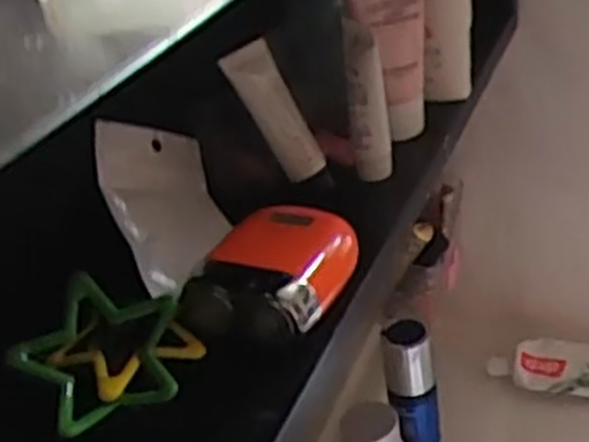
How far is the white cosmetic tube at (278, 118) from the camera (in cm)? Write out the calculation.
Endpoints: (240, 48), (306, 179)
Physical span: about 6.4 cm
Apparent span = sqrt((306 - 240)^2 + (179 - 48)^2) = 147 px
Focal length: about 870 px
Distance = focal length * physical span / apparent span = 870 * 6.4 / 147 = 37.9 cm
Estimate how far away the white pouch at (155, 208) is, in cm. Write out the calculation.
Endpoints: (103, 119), (172, 293)
Physical span: about 7.6 cm
Apparent span = sqrt((172 - 103)^2 + (293 - 119)^2) = 187 px
Distance = focal length * physical span / apparent span = 870 * 7.6 / 187 = 35.4 cm
